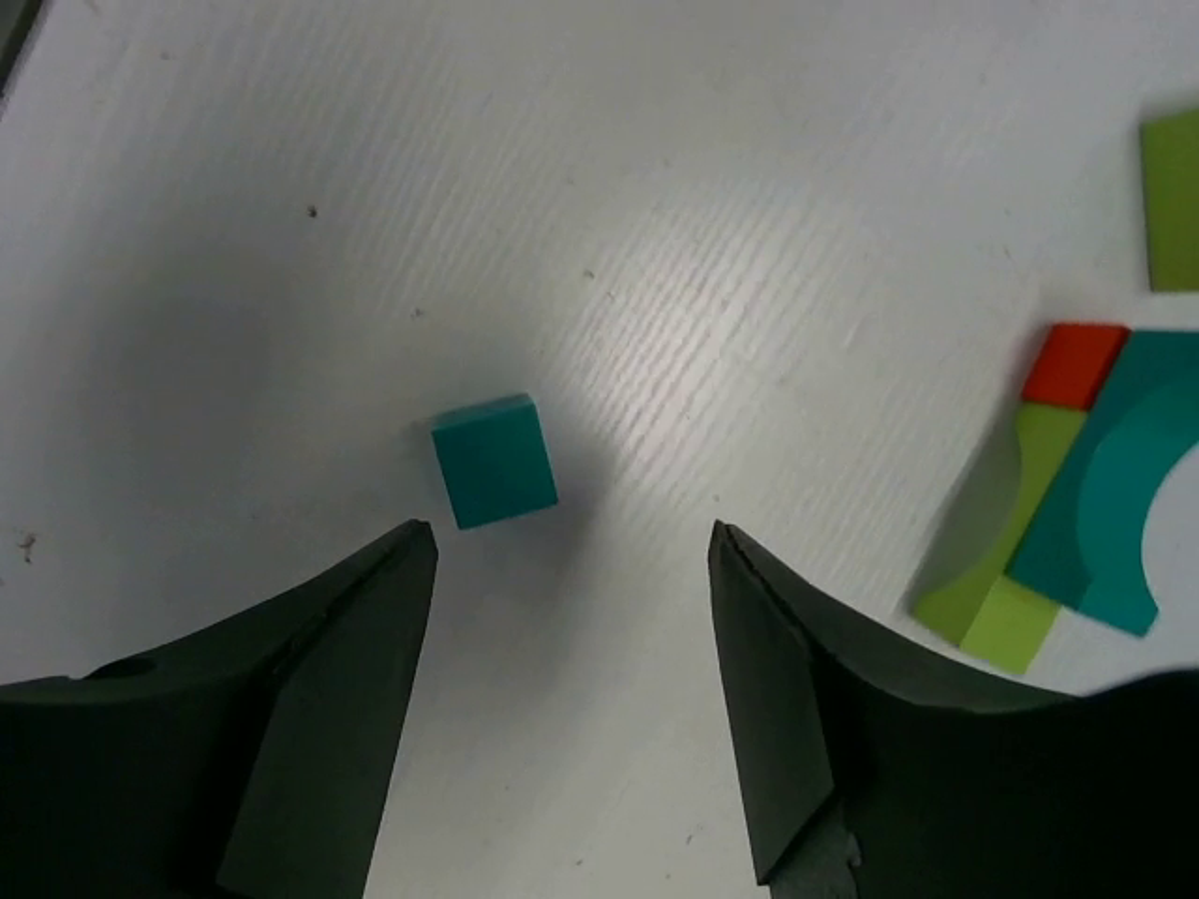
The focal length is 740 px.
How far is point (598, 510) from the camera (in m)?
0.20
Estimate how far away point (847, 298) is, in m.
0.20
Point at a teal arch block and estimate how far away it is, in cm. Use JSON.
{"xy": [1076, 557], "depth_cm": 18.3}
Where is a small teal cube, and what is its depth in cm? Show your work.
Location: (493, 457)
Opposite edges: (479, 406), (509, 518)
Apparent span = √((509 − 479)² + (518 − 406)²) = 116 px
Physical span ≈ 2.9 cm
Depth = focal length × physical span ÷ apparent span = 740 × 2.9 ÷ 116 = 18.5 cm
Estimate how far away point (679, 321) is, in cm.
19.9
